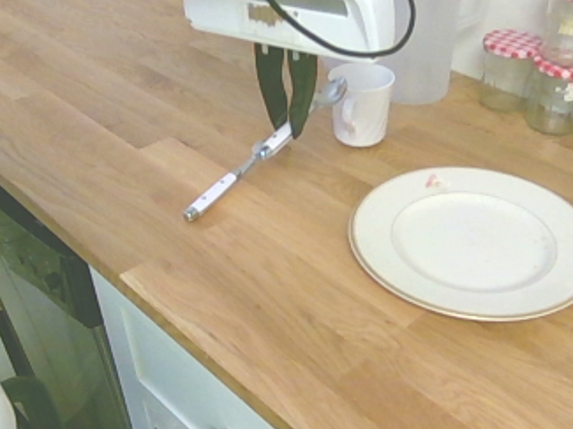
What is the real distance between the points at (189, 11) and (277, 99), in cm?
11.2
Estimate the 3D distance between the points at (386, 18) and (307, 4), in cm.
6.8
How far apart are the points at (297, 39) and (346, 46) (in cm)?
4.8
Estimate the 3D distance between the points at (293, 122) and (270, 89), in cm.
3.8
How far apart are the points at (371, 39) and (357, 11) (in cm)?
2.5
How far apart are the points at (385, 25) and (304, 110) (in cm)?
12.8
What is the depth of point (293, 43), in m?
0.60
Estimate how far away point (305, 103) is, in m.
0.66
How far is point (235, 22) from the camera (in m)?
0.62
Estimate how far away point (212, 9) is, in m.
0.62
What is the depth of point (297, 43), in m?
0.60
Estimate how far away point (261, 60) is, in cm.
64.0
